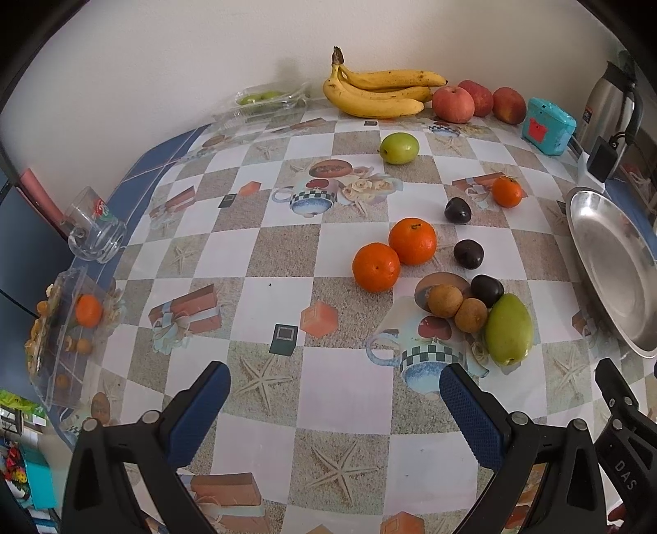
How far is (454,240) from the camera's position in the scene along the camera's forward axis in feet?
0.703

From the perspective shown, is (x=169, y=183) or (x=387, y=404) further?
(x=169, y=183)

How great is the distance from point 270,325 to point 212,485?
14.7cm

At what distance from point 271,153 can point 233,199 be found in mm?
97

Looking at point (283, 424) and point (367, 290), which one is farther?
point (367, 290)

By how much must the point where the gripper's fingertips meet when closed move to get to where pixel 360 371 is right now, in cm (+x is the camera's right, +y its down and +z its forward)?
(2.0, 2.4, 4.3)

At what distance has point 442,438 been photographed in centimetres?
14.1

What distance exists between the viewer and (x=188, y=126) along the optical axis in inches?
18.51

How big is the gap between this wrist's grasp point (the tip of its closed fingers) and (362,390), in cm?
5.6

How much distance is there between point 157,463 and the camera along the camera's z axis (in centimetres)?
4.2

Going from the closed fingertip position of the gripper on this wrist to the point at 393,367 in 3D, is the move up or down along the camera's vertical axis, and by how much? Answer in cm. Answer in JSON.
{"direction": "down", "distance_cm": 2.1}

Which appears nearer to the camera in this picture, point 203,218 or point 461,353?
point 461,353

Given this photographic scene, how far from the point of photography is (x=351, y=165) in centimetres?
28.4

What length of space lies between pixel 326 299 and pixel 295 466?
133 mm

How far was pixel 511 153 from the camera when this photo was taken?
26.7cm

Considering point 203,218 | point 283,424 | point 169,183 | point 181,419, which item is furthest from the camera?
point 169,183

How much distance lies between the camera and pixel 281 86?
39.4cm

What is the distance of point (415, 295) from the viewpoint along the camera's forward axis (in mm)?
195

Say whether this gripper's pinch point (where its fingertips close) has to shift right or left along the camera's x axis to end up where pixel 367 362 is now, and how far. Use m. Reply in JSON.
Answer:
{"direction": "right", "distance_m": 0.025}

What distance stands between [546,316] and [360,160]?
0.892 feet

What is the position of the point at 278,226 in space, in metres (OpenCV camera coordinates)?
(-0.056, -0.065, 0.252)

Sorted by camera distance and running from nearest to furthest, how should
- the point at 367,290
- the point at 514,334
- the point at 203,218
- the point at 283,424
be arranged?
the point at 514,334, the point at 283,424, the point at 367,290, the point at 203,218

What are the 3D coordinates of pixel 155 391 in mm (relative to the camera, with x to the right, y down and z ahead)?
(-170, 99, 184)

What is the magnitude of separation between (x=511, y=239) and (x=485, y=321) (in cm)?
11.1

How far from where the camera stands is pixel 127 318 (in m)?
0.229

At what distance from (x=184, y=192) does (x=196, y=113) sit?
1.086 feet

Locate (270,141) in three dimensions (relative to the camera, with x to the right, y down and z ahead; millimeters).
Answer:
(-97, -231, 338)
